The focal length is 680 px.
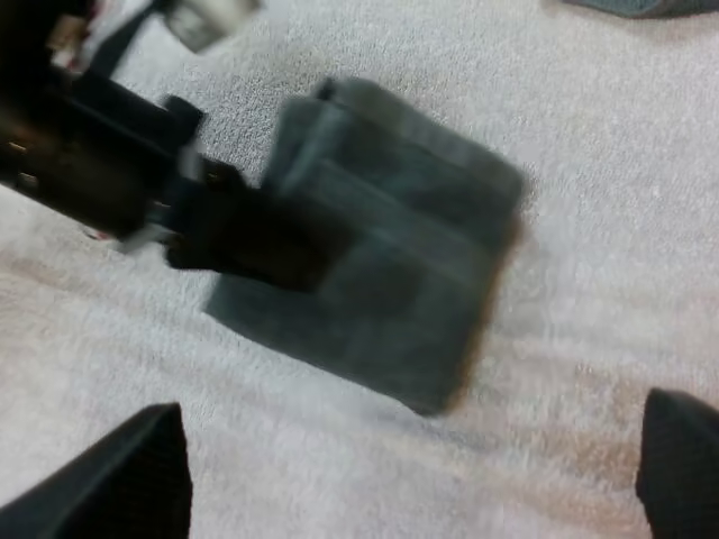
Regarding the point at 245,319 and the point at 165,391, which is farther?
the point at 165,391

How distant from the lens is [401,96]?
17.83 inches

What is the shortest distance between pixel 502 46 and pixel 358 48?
0.329 feet

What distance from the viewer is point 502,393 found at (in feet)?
1.240

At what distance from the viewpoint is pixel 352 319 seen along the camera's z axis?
0.364 metres

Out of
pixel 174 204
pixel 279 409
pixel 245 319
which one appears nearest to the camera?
pixel 174 204

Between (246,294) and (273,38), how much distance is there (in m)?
0.240

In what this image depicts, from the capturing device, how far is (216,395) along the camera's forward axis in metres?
0.440

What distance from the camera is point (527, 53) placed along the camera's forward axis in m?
0.429

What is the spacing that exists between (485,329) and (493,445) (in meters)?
0.064

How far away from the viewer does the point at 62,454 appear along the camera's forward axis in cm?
46.8

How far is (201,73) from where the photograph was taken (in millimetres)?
518

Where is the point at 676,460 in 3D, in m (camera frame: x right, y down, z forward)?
(0.042, 0.025, 0.094)

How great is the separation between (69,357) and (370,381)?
23.9 centimetres

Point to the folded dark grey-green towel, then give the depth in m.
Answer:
(415, 258), 0.365 m

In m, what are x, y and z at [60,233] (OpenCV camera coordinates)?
(-0.233, -0.036, 0.521)

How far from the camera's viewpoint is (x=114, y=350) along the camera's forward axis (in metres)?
0.476

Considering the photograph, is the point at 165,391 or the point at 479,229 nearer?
the point at 479,229
